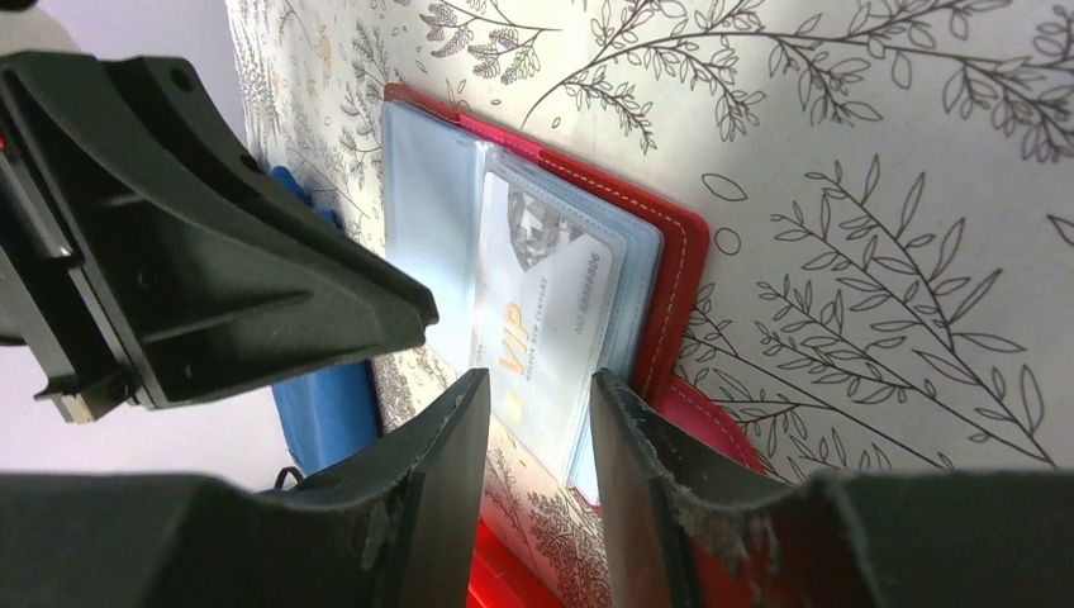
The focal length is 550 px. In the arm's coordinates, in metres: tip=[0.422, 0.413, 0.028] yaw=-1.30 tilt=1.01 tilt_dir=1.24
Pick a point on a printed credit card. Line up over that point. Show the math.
Printed credit card: at (546, 285)
Going straight down, the gripper lands at: (573, 364)
Offset right in the picture ≈ -0.012 m
Offset up in the picture ≈ 0.022 m
Picture right, in the arm's axes = (cos(yaw), sin(yaw)) = (cos(-1.30), sin(-1.30)) = (0.267, -0.964)
Picture up, in the arm's axes = (-sin(yaw), cos(yaw)) = (0.964, 0.267)
Move = offset right * picture right + offset up * picture up = -0.012 * (0.267, -0.964) + 0.022 * (0.964, 0.267) = (0.018, 0.017) m
New position = tip + move = (0.422, 0.413) + (0.018, 0.017) = (0.440, 0.430) m
Length of the move = sqrt(0.018^2 + 0.017^2) = 0.025 m
Lined up already (within 0.02 m)? 0.025 >= 0.02, so no
